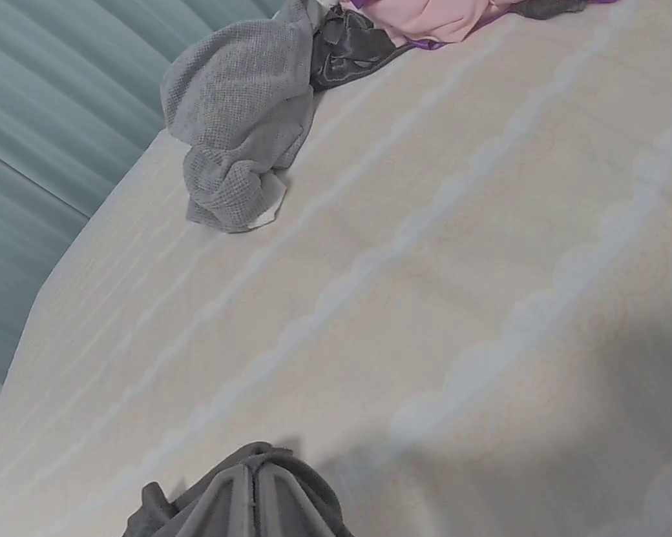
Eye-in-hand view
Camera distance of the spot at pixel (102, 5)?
About 34.3in
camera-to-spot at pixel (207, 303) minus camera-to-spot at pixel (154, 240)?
About -6.1in
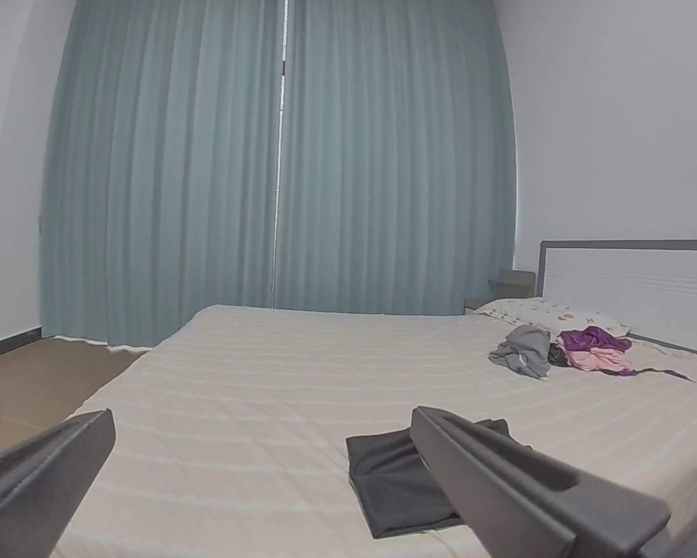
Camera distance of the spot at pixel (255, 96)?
About 71.6in
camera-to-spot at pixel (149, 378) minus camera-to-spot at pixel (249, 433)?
About 4.5in
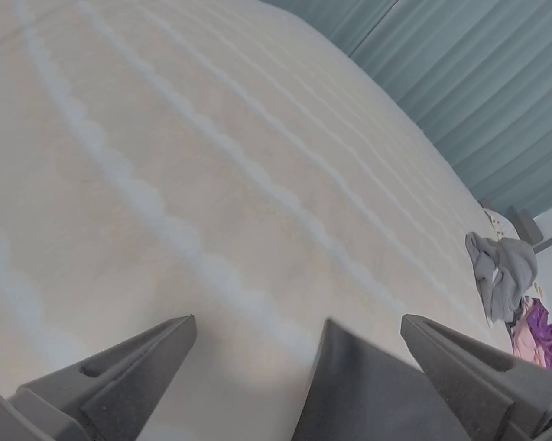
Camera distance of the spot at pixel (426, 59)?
About 36.5in
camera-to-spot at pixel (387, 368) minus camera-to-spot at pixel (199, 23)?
About -5.1in
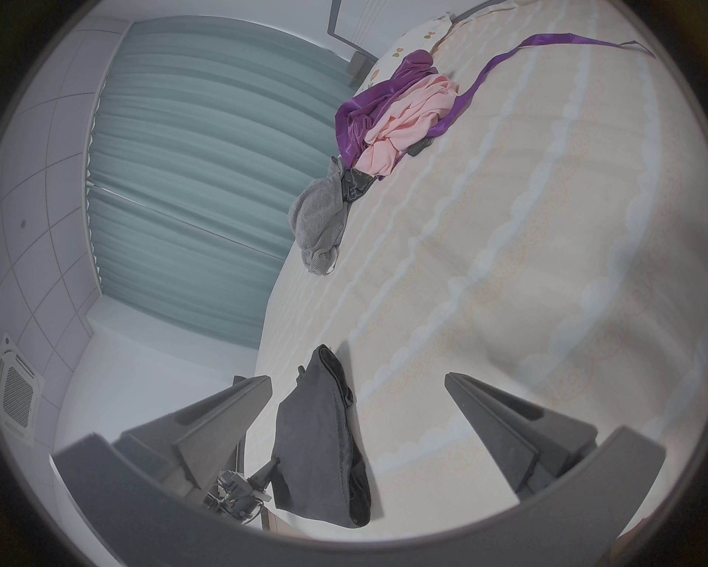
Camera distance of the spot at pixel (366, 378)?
About 7.8in
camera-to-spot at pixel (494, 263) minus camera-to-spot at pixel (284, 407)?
About -8.6in
